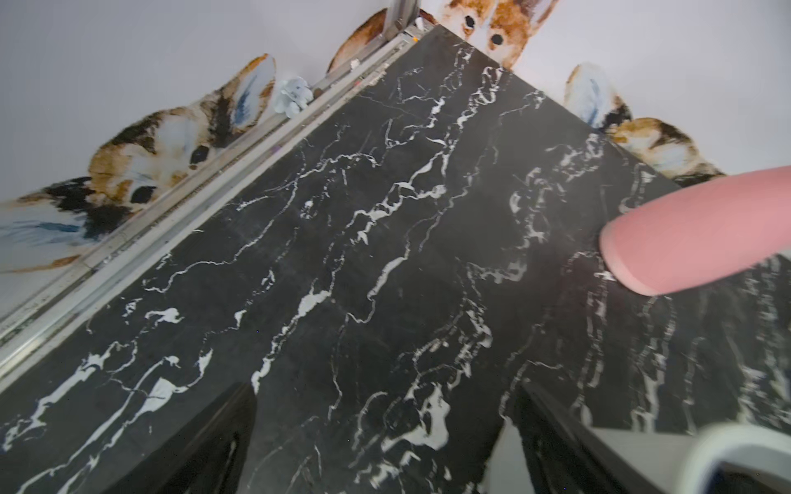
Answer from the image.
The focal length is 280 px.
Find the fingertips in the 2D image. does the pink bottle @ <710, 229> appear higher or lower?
higher
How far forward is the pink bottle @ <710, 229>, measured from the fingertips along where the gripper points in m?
0.135
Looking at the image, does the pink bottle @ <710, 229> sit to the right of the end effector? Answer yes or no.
yes
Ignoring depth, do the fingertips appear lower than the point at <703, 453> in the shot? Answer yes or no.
no
